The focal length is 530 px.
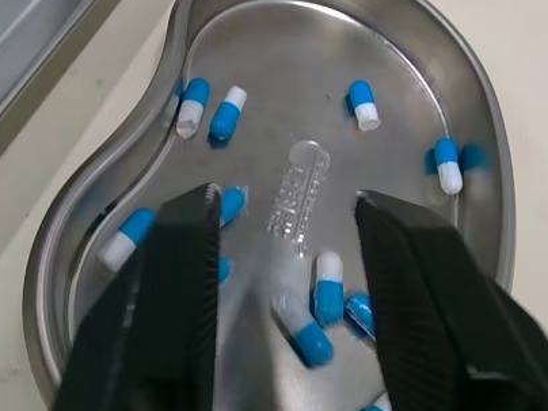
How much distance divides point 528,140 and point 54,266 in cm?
17.2

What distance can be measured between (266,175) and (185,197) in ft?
0.240

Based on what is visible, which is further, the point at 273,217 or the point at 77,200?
the point at 273,217

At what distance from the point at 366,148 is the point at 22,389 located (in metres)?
0.123

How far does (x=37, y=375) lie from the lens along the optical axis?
0.356 ft

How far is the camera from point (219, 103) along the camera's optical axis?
17.2 centimetres

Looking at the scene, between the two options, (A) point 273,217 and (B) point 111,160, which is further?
(A) point 273,217

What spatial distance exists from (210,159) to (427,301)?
10.5 centimetres

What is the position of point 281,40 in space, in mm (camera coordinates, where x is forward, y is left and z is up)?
(190, -3, 60)

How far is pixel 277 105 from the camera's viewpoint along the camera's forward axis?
0.178 meters

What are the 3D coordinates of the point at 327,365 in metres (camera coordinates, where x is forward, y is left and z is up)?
(0.145, -0.014, -0.042)

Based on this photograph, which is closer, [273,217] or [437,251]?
[437,251]

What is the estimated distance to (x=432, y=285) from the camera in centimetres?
7.0

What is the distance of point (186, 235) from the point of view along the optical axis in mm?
78

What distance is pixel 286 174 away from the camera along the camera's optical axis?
16.8 centimetres

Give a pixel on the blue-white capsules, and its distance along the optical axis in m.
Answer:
(327, 285), 0.150 m

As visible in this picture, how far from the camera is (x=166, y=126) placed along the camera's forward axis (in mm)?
154

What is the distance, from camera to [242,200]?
0.511 feet
